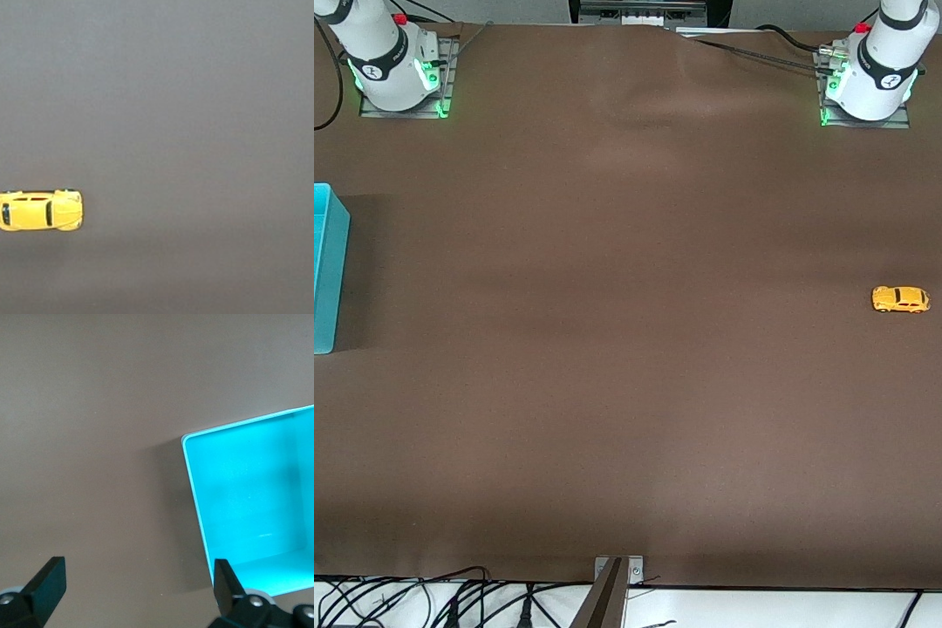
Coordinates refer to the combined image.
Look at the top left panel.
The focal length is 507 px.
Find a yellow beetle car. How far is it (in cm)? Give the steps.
Pixel: (37, 211)
Opposite edges: (37, 192), (37, 230)
Size in the image = 230 − 192 = 38 px
Physical size ≈ 4.4 cm
Distance from the camera = focal length × physical size / size in the image = 507 × 4.4 / 38 = 58.7 cm
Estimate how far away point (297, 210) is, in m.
0.626
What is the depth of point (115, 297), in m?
0.641
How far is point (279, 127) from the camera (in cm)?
60.6
